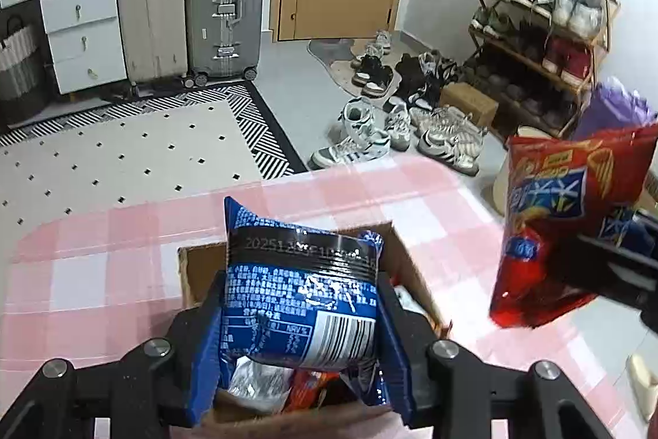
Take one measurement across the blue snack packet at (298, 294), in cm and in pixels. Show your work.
Physical size ~ 4.7 cm
Edges: (225, 292), (376, 297)
Size in pixels = sqrt((376 - 225)**2 + (297 - 292)**2) = 151 px
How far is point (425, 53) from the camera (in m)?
2.312
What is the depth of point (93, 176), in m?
1.466
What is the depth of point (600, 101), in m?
1.204
